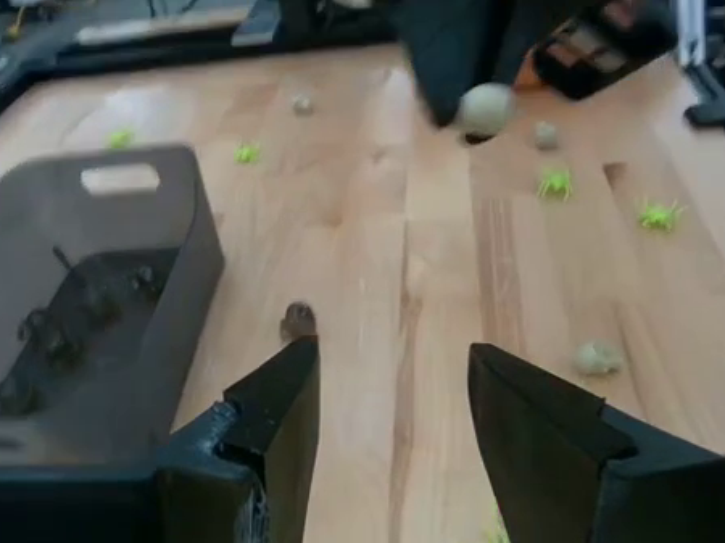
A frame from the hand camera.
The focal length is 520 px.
> Horizontal alignment with the dark grey plastic tray at (x=16, y=366) requires moving which way, left or right?
Left
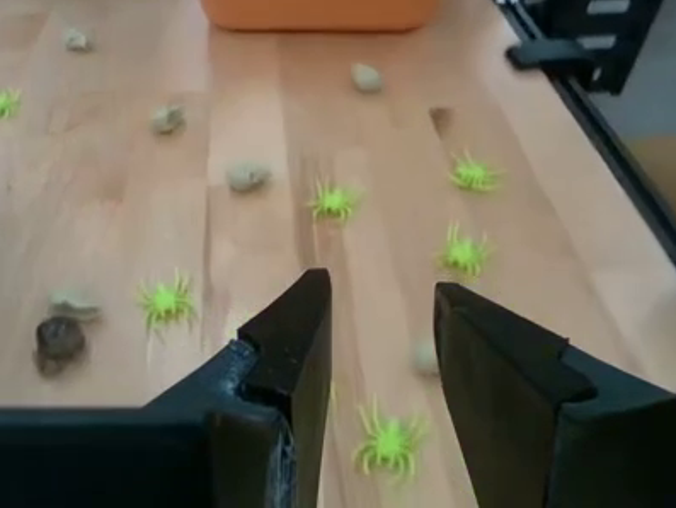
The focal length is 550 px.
> Horizontal alignment with the green spider at (x=389, y=447) requires moving which way, left or right?
Right
